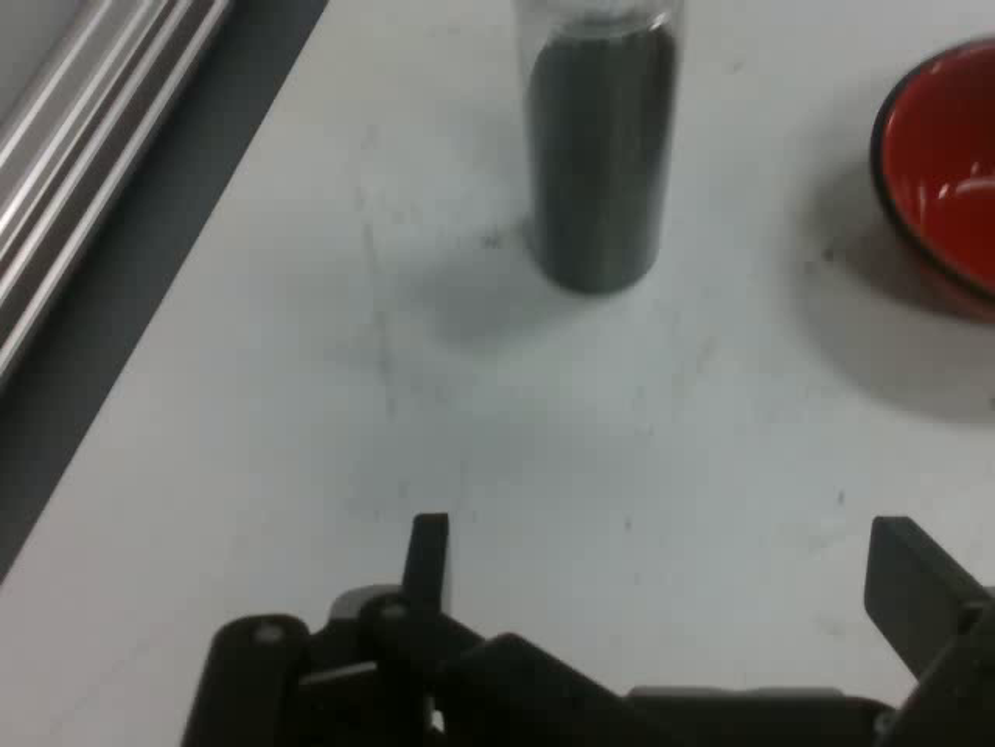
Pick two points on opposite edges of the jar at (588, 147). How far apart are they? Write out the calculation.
Actual size ~ 5.9 cm
Edge pixels: (527, 147), (669, 147)
Apparent size = 669 - 527 = 142 px
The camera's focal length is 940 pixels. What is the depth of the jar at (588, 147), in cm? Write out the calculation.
Depth = focal length * actual size / apparent size = 940 * 5.9 / 142 = 39.1 cm
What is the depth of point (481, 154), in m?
0.50
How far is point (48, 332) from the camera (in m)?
0.53
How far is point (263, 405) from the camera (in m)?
0.45
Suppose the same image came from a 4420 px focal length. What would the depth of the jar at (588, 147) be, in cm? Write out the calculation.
Depth = focal length * actual size / apparent size = 4420 * 5.9 / 142 = 183.6 cm
